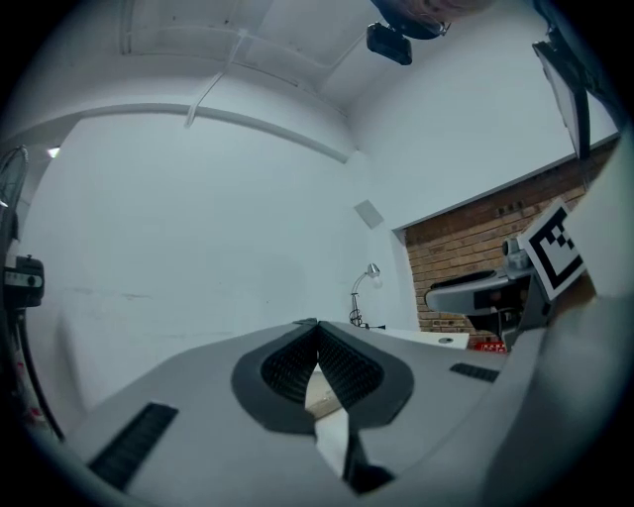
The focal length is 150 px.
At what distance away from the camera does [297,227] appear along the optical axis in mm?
795

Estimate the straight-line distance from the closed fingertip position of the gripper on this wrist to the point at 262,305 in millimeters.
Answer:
574

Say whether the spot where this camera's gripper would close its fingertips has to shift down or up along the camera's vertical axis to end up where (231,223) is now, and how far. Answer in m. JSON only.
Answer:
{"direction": "up", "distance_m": 0.181}

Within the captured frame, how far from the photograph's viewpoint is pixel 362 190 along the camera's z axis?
1.103m

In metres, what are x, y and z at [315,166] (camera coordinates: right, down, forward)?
(-0.014, -0.619, 1.001)

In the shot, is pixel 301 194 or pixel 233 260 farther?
pixel 301 194

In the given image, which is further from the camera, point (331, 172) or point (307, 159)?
point (331, 172)

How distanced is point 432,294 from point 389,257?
934 mm

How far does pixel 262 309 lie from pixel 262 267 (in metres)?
0.181

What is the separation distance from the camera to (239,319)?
534mm

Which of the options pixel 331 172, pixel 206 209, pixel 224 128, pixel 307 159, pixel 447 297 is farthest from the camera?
pixel 331 172

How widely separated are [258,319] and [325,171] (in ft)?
3.453

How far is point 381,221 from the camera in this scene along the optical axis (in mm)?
1070

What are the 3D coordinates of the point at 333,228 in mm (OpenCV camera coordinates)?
(100, -151, 939)

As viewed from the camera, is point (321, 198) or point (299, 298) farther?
point (321, 198)

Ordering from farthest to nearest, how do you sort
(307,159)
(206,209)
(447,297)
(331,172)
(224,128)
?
(331,172) > (307,159) > (224,128) > (206,209) > (447,297)

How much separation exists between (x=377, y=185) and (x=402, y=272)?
72.6 centimetres

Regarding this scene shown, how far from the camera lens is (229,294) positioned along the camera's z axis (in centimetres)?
53.9

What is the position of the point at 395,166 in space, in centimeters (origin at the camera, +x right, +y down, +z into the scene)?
(61.1, -66.7, 100.2)

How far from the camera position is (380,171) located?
43.79 inches

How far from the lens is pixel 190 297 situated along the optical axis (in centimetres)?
45.5

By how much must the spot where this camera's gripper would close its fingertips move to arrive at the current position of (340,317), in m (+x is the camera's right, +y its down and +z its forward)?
(0.120, 0.317, 0.690)

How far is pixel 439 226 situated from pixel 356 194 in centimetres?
67.1

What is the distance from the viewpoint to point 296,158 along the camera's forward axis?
36.20 inches

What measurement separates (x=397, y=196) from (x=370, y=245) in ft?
1.376

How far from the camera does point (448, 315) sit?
0.767 meters

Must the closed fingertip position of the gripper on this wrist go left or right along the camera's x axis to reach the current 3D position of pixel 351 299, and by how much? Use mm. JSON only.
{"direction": "right", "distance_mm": 196}
